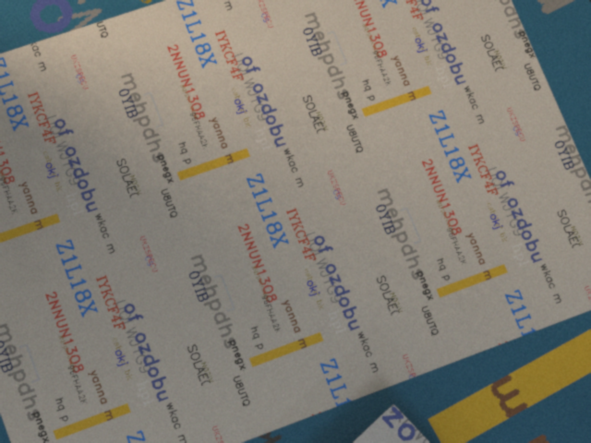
**Question:** How far does pixel (301,151) lie from the point of view of this shot?
**Answer:** Around 80.2 cm.

**Question:** Taking depth into account, what's the distance between pixel (307,303) and pixel (301,151)?
**Answer:** Looks like 7.3 cm.

**Question:** Estimate how far from the lens pixel (121,84) is.
**Answer:** 80.1 cm.

**Question:** I need to know: is pixel (76,136) over 100 cm from the camera? Reply YES or NO.
**Answer:** NO

**Question:** Taking 100 cm as the threshold, is pixel (307,303) beyond it from the camera? Reply YES or NO.
**Answer:** NO

